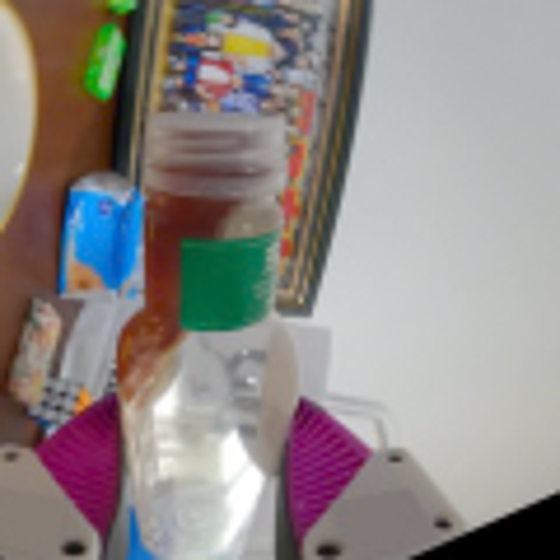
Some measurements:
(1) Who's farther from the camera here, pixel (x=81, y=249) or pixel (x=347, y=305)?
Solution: pixel (x=347, y=305)
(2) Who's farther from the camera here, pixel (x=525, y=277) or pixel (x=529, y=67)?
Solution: pixel (x=525, y=277)
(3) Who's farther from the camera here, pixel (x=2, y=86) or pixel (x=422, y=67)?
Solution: pixel (x=422, y=67)
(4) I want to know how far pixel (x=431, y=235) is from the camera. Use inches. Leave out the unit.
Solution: 28.9
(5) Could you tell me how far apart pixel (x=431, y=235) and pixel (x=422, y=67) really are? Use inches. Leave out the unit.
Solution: 12.0
